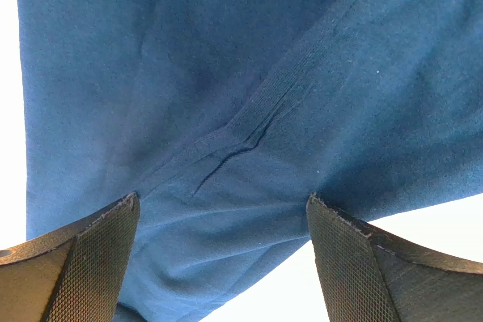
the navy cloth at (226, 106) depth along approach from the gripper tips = 2 cm
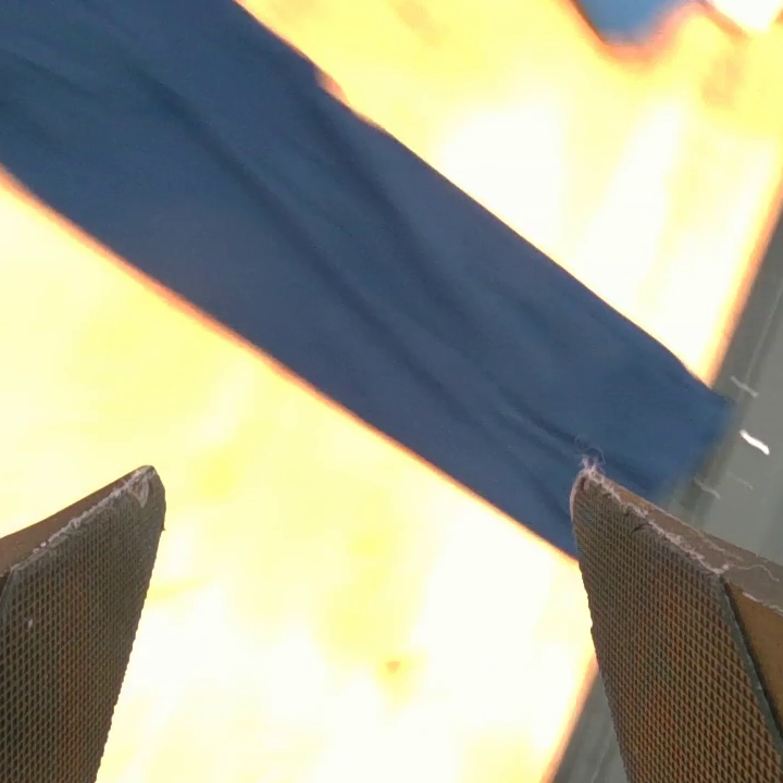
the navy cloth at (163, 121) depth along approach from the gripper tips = 38 cm
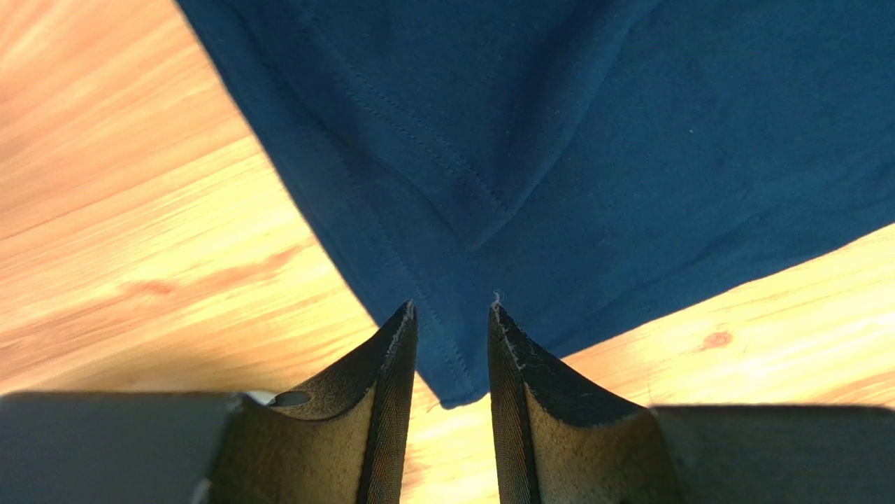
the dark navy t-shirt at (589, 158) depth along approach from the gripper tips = 7 cm
